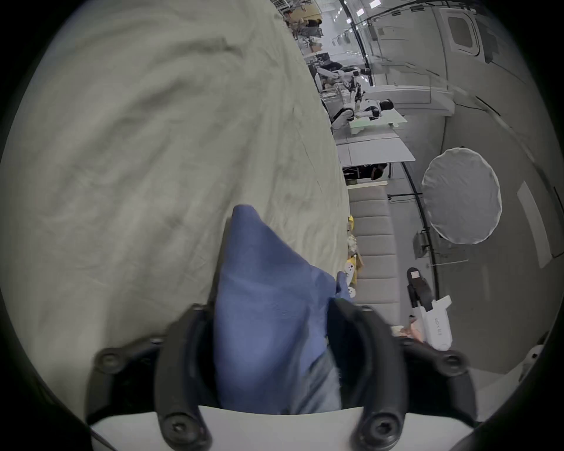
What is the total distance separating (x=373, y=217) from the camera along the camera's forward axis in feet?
3.792

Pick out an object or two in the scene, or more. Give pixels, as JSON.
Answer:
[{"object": "blue shirt", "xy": [262, 305]}]

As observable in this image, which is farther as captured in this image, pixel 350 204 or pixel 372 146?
pixel 372 146

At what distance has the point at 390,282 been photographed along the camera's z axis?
0.895 meters

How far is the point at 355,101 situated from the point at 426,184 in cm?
182.9

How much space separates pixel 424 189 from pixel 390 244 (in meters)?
0.744

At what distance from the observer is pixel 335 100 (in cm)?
305.1

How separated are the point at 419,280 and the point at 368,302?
73.5 centimetres

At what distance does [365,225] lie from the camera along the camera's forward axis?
115.1 cm

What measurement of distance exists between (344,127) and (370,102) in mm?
1653

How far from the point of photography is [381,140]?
286.3 cm

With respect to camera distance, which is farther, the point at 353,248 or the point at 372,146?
the point at 372,146

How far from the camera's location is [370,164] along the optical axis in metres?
2.548

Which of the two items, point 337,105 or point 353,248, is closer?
point 353,248

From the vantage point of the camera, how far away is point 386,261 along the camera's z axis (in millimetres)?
974

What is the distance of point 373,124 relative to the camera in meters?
2.991

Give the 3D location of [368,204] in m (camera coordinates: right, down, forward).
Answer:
(0.695, -0.177, 1.224)

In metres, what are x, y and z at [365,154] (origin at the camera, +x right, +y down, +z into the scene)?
(1.594, -1.383, 2.777)
